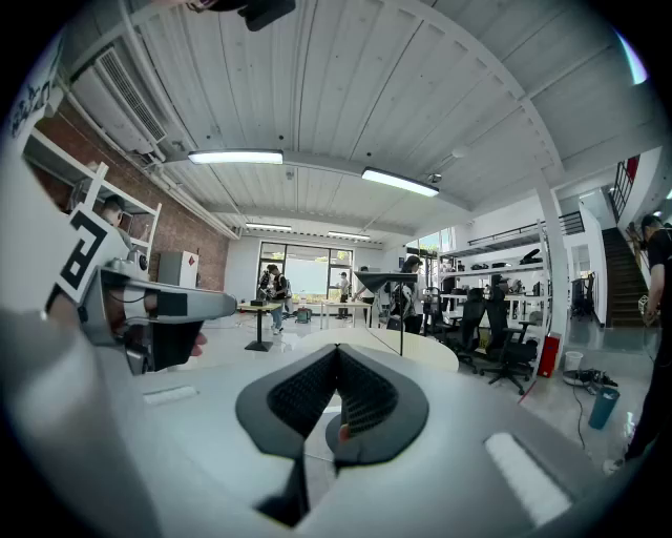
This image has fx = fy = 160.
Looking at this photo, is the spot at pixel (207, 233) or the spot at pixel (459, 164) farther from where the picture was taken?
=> spot at pixel (207, 233)
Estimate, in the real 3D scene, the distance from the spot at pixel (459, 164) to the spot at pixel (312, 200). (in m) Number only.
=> 2.22
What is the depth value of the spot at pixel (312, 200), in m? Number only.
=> 2.60
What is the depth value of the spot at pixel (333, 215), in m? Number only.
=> 3.18
